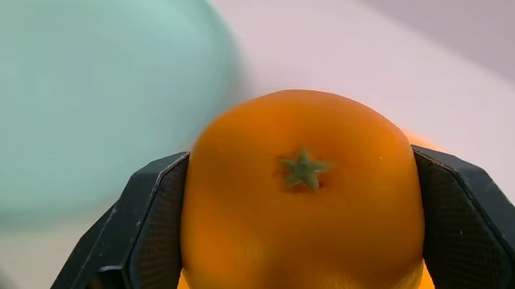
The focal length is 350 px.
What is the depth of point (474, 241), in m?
0.065
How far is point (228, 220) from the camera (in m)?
0.077
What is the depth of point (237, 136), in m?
0.087
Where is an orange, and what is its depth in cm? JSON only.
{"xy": [303, 227], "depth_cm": 7.4}
